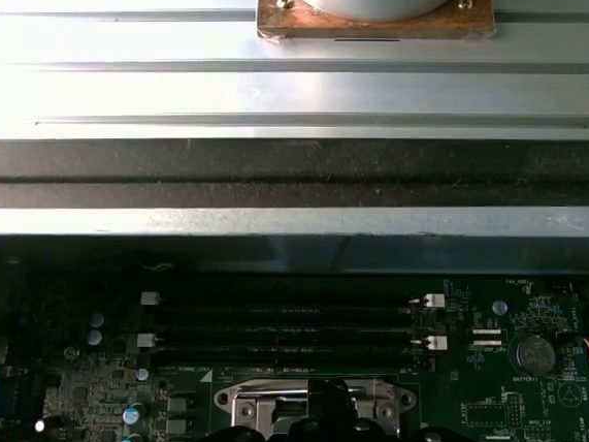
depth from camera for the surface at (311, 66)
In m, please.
0.28 meters
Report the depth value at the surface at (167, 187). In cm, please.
8 centimeters
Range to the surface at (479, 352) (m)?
0.21 meters
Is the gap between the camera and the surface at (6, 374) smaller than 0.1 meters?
Nope
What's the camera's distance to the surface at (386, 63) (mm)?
275 millimeters
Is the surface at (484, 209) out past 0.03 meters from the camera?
Yep
